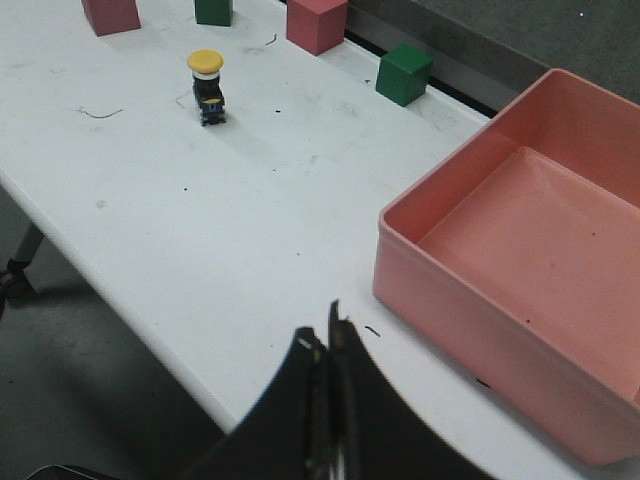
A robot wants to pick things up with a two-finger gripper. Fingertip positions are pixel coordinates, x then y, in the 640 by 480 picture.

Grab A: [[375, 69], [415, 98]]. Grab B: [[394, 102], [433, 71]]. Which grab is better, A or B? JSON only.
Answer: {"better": "A", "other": "blocked"}

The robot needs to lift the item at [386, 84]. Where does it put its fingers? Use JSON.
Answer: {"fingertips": [[368, 67], [427, 98]]}

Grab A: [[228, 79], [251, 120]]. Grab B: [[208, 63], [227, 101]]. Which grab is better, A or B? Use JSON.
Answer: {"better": "B", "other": "finger_hits_object"}

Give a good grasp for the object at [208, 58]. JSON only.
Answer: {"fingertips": [[181, 85], [234, 82]]}

